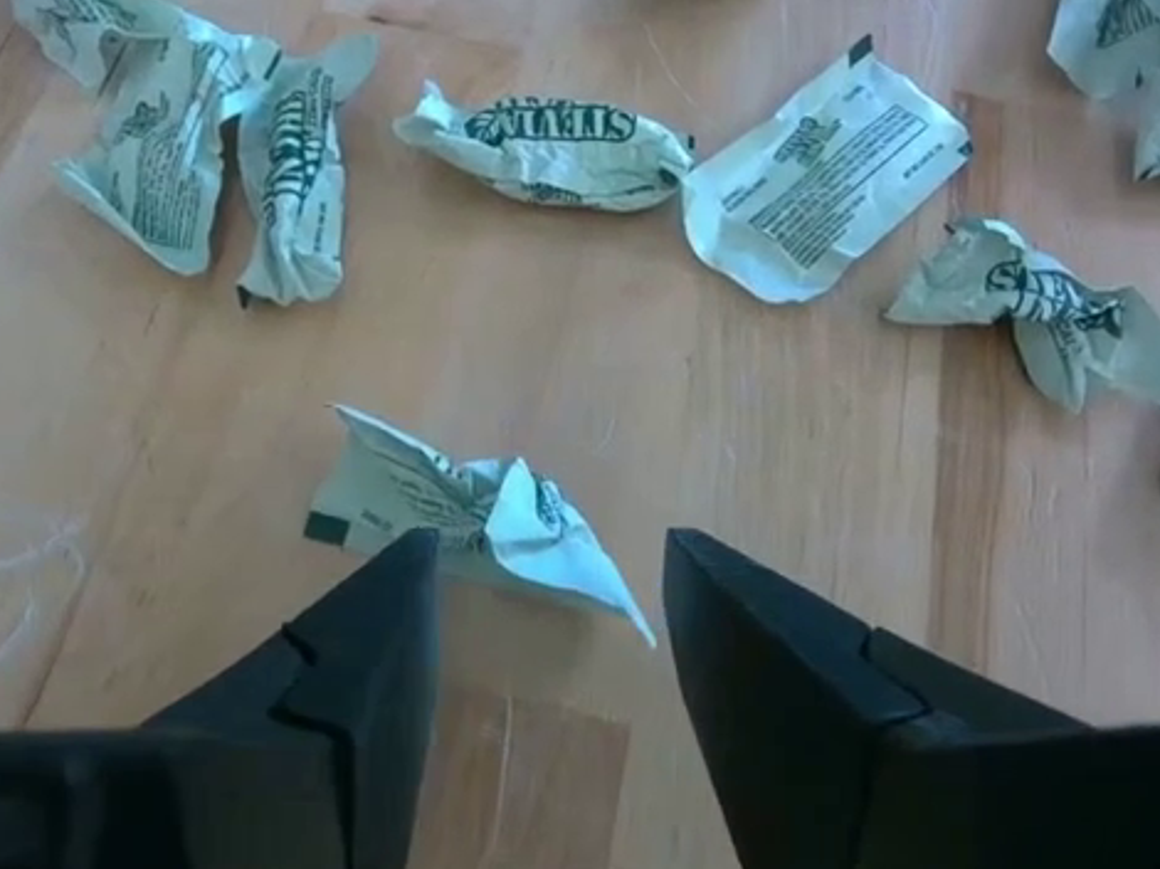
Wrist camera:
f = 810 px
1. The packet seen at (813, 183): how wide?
About 3.0 cm
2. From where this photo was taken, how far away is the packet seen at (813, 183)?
About 14.9 cm
